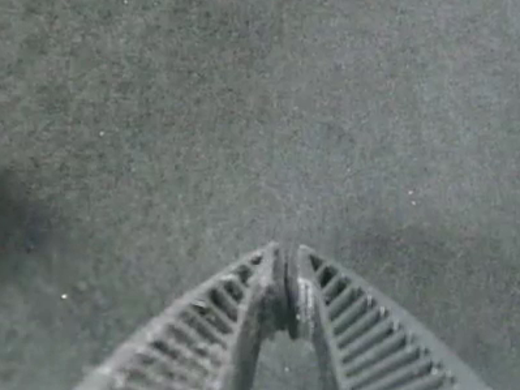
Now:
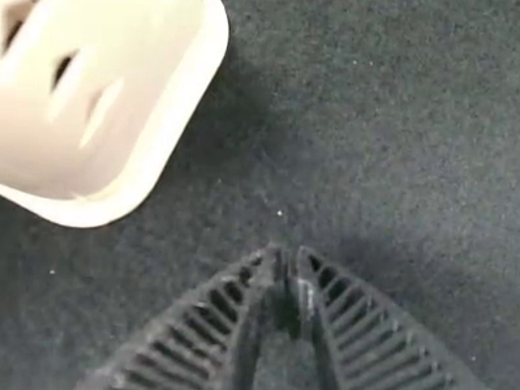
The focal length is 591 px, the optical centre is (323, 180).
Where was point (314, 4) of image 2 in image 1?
[49, 92]
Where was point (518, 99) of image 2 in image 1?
[265, 119]
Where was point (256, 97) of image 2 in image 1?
[12, 195]
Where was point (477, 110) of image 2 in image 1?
[230, 140]
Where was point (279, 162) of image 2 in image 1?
[50, 248]
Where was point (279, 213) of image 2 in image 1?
[62, 297]
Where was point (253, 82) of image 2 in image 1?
[6, 182]
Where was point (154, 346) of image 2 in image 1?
on the gripper
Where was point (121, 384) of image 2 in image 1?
on the gripper
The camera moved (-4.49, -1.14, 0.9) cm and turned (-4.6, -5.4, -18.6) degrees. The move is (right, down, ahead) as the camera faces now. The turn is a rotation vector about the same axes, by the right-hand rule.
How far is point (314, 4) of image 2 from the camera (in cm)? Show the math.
Same point in image 1: (49, 92)
Lens distortion: small
Without the rotation = (49, 92) rotated by (4.6, 5.4, 18.6) degrees = (157, -26)
Parallax in x = 157 − 314 = -157 px
Pixels from centre = 157 − 323 = -166 px
Depth = (focal length × move right − pixels from centre × move ahead) ÷ parallax = (591 × (-4.49) − (-166) × 0.9) ÷ (-157) = (-2653.59 − (-149.4)) ÷ (-157) = -2504.19 ÷ (-157) = 16.0 cm
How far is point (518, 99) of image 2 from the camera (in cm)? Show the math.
Same point in image 1: (265, 119)
Lens distortion: small
Without the rotation = (265, 119) rotated by (4.6, 5.4, 18.6) degrees = (350, 65)
Parallax in x = 350 − 518 = -168 px
Pixels from centre = 350 − 323 = 27 px
Depth = (focal length × move right − pixels from centre × move ahead) ÷ parallax = (591 × (-4.49) − 27 × 0.9) ÷ (-168) = (-2653.59 − 24.3) ÷ (-168) = -2677.89 ÷ (-168) = 15.9 cm
